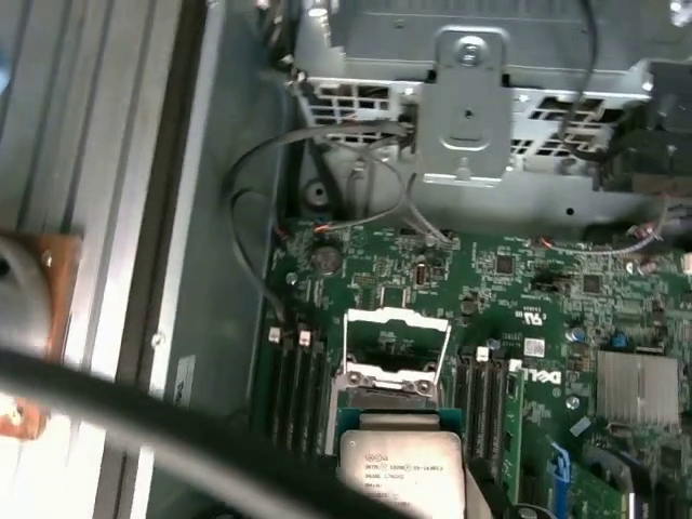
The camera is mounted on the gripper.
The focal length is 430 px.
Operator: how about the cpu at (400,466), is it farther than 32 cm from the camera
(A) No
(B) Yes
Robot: (A)
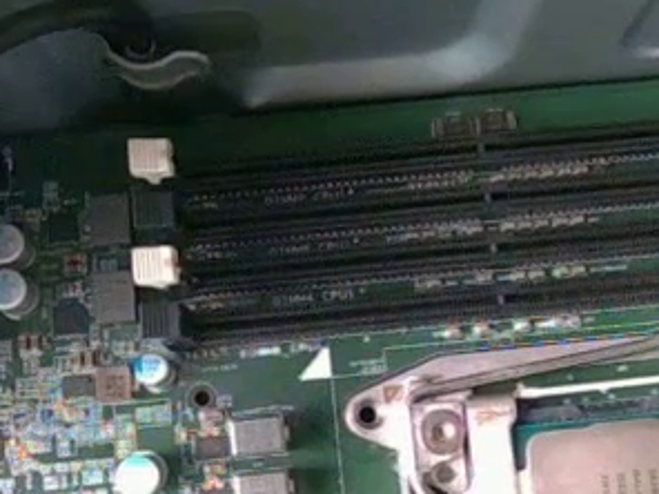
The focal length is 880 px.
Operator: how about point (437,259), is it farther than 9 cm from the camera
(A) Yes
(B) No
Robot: (A)
